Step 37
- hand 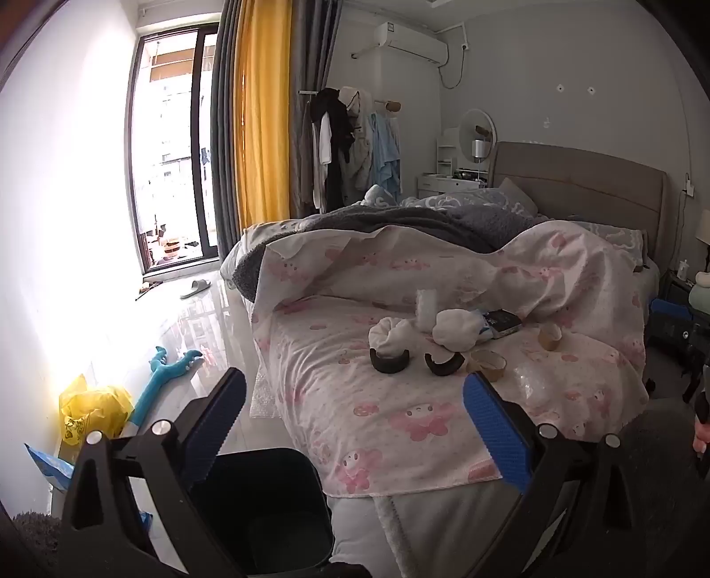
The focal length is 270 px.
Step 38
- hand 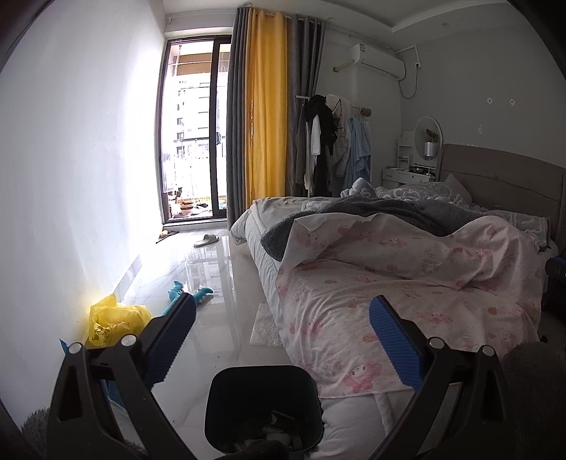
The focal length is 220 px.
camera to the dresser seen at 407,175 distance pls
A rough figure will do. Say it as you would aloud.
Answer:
Eighty-seven inches
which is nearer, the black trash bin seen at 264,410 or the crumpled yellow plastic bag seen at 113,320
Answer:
The black trash bin
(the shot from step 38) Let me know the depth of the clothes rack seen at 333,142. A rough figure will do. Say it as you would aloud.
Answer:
Seventy-eight inches
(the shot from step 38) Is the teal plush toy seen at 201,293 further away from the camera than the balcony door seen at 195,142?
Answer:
Nope
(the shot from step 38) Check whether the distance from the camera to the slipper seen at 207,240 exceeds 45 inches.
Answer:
Yep
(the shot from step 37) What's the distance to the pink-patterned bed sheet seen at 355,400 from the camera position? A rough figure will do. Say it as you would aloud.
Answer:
Twelve inches
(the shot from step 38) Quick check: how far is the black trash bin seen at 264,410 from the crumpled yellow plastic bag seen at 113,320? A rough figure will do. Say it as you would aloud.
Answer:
Twenty-seven inches
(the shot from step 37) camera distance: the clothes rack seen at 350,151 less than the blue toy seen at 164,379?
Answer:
Nope
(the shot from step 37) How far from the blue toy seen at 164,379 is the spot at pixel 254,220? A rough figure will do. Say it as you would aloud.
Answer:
Fifty-six inches
